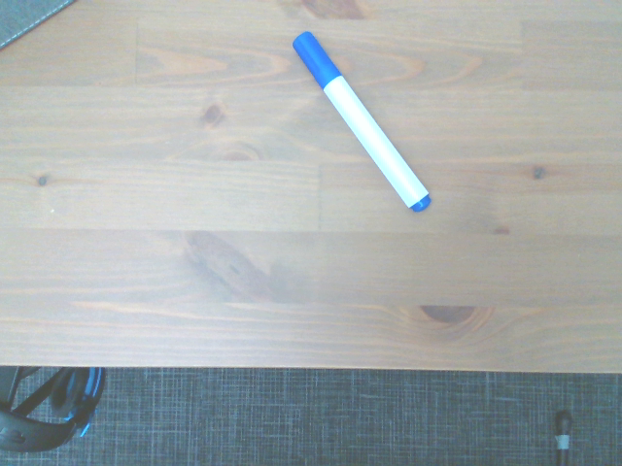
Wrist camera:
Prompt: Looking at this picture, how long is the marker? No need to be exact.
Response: about 5 in

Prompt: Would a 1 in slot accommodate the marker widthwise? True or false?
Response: true

